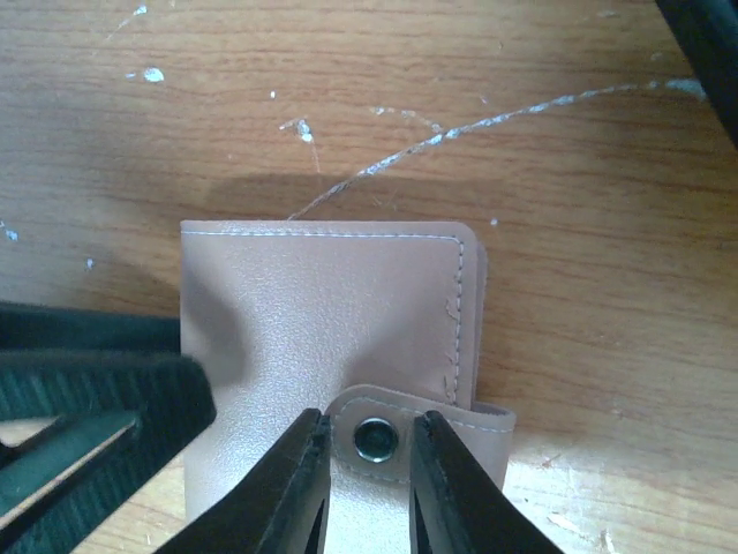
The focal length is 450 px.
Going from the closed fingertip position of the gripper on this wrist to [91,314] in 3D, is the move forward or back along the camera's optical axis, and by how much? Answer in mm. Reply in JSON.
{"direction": "forward", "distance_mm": 26}

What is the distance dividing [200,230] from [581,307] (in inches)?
3.63

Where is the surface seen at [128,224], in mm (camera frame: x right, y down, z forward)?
(-72, -15, 135)

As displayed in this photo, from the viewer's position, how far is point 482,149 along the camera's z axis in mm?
108

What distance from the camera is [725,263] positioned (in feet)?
0.323

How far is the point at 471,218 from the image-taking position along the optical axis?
11.0 cm

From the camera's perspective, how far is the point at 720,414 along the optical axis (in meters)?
0.102

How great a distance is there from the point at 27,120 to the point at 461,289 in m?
0.144

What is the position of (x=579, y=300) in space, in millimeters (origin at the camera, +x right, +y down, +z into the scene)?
(50, 6, 106)

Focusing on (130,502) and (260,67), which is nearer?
(260,67)

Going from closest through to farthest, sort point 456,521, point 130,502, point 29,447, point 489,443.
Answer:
1. point 456,521
2. point 489,443
3. point 29,447
4. point 130,502

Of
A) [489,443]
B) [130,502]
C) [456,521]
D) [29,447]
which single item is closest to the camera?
[456,521]

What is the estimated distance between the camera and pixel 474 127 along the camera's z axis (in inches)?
4.26

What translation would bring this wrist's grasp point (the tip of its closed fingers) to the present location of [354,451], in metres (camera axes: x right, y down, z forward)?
(-0.005, 0.006, 0.003)

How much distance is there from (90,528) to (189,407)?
0.027 metres

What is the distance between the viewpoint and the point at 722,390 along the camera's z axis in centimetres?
10.1

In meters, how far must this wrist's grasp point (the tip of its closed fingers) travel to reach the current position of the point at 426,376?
0.015

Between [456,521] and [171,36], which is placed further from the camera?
[171,36]

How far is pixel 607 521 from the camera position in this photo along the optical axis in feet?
0.360

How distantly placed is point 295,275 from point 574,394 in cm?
7.3

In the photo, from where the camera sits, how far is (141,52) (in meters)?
0.128

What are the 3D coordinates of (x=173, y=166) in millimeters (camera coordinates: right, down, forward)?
(-56, -31, 129)

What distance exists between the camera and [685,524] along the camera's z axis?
10.6 centimetres

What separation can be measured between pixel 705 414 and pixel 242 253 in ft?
0.369

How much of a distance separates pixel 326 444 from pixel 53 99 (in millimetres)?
133

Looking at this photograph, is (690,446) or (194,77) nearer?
(690,446)

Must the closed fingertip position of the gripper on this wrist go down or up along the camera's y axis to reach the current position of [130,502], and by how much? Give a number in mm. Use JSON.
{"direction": "down", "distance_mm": 41}
